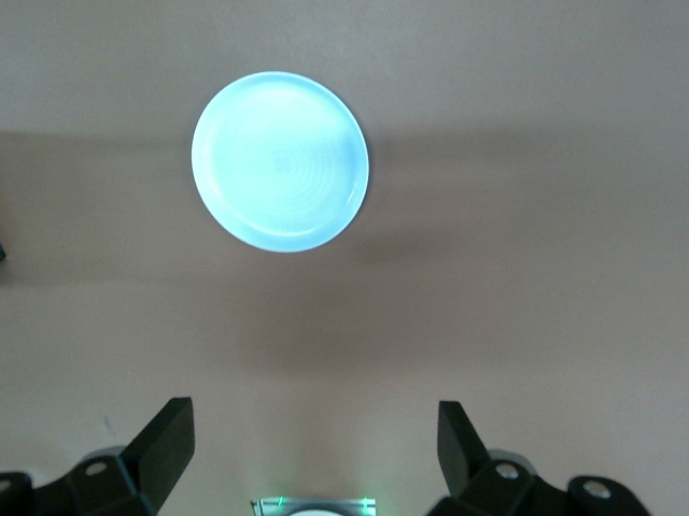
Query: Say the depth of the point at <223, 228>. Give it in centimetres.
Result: Close to 48.1cm.
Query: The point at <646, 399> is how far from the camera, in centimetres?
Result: 53.9cm.
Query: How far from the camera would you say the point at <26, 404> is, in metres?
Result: That's 0.610m.
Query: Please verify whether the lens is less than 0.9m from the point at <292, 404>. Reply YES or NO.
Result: YES
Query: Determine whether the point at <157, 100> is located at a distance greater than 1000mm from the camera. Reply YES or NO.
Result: NO
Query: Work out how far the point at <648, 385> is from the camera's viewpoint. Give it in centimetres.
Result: The depth is 52.9cm.
